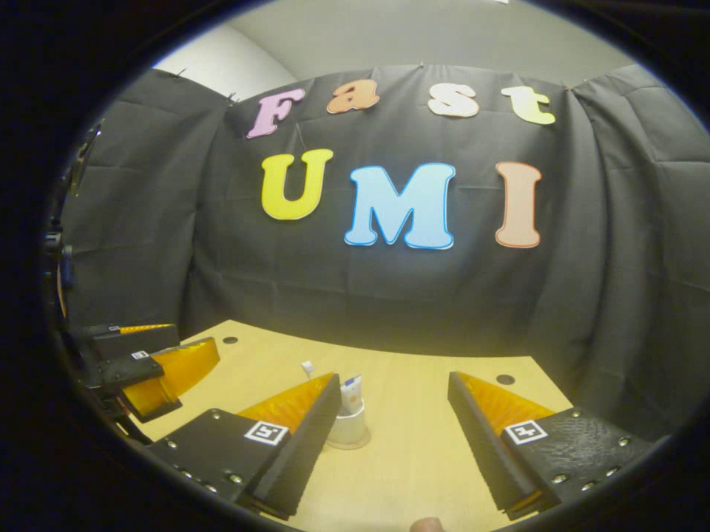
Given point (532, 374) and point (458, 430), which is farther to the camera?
point (532, 374)

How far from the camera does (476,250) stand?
660 millimetres

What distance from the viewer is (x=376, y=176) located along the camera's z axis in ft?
2.56

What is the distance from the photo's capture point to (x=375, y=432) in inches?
13.45

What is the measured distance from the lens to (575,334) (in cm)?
51.9

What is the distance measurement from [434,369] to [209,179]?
1.42 m

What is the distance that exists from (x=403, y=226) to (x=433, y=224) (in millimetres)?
99

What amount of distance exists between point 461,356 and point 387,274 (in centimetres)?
40.4

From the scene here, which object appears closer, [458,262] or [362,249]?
[458,262]

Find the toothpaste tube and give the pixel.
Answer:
(351, 390)

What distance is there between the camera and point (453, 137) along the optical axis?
2.235ft

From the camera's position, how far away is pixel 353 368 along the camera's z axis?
1.972 ft

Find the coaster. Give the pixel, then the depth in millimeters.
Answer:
[348, 446], 300 millimeters

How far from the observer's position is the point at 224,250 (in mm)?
1011

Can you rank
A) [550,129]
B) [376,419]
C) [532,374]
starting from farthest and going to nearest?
1. [550,129]
2. [532,374]
3. [376,419]

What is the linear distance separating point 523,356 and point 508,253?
396 millimetres

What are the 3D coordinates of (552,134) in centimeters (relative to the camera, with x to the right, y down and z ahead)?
(70.6, -59.8, 53.2)

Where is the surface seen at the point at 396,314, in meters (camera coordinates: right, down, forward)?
(0.135, 0.182, 0.764)

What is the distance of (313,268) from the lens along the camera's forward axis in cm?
87.6
